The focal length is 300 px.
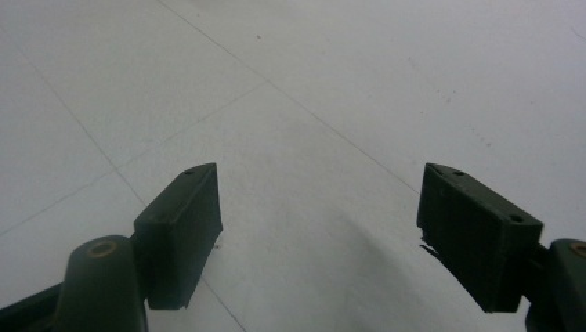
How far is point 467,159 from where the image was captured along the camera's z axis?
15.5 cm

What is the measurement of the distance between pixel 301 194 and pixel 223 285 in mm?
50

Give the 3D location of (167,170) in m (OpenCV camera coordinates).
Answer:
(-0.057, 0.002, 0.138)

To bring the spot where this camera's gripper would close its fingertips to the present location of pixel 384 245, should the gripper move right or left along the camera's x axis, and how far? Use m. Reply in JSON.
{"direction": "right", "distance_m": 0.030}

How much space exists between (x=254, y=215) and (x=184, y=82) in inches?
3.65

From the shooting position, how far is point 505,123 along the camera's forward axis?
0.569 ft

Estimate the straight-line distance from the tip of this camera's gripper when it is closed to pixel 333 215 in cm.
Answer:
2.6

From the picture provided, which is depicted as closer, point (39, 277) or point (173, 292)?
point (173, 292)

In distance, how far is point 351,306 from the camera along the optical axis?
111mm

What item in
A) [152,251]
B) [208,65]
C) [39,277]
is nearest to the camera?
[152,251]

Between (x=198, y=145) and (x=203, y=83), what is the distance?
4.5 cm

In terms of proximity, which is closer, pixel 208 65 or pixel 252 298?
pixel 252 298

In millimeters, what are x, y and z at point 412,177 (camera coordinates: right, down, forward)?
(58, 6, 146)

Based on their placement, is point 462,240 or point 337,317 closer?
point 462,240

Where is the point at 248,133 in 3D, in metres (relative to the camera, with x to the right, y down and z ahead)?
(-0.023, -0.016, 0.154)

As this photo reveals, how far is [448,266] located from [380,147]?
3.15 inches

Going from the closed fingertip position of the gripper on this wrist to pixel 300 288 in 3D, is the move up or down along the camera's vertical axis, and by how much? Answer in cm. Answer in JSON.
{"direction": "down", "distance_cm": 4.0}

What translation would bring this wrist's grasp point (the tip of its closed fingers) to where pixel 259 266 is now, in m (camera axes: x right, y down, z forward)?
(-0.022, 0.033, 0.005)

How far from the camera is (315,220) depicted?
0.129 metres

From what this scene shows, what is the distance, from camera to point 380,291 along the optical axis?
0.378 feet

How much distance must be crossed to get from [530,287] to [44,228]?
0.160 m

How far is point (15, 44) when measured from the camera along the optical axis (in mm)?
179

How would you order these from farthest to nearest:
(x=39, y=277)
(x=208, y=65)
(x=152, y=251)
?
(x=208, y=65) → (x=39, y=277) → (x=152, y=251)

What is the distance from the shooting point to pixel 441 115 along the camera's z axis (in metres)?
0.172

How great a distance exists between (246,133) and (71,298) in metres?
0.111

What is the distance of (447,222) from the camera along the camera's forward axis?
8.5 cm

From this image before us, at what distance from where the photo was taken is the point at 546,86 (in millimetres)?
196
